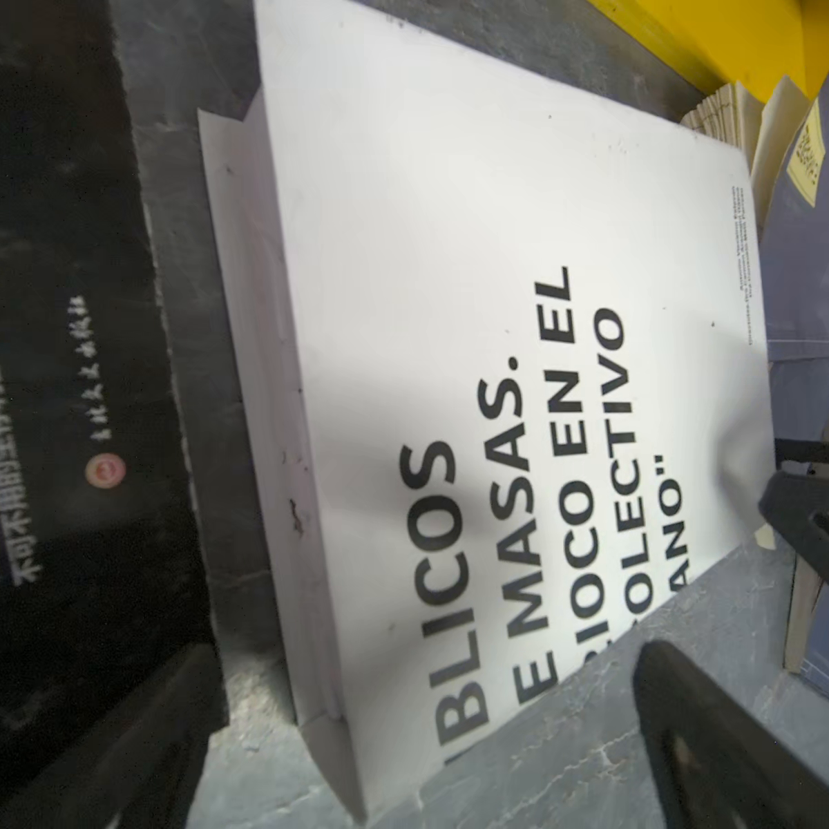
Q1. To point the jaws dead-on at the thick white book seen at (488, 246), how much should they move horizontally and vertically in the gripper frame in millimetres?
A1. The planar move that aligns the end effector with the thick white book seen at (488, 246) is 20 mm right and 69 mm up.

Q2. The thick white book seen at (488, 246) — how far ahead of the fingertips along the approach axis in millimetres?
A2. Projected onto the approach axis, the distance from the fingertips to the thick white book seen at (488, 246) comes to 61 mm.

